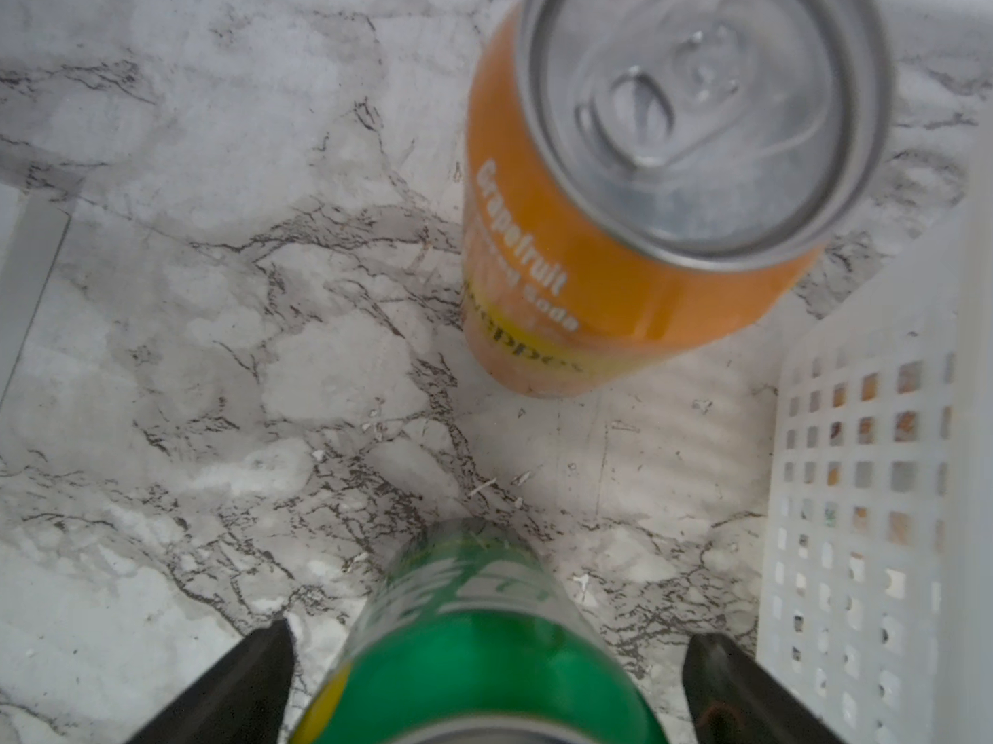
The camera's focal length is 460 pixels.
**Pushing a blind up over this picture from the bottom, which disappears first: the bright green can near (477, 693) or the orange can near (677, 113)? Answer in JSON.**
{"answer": "the bright green can"}

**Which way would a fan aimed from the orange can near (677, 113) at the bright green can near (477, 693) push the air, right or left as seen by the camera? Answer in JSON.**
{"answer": "left"}

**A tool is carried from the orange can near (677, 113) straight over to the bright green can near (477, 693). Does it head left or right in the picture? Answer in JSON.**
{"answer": "left"}

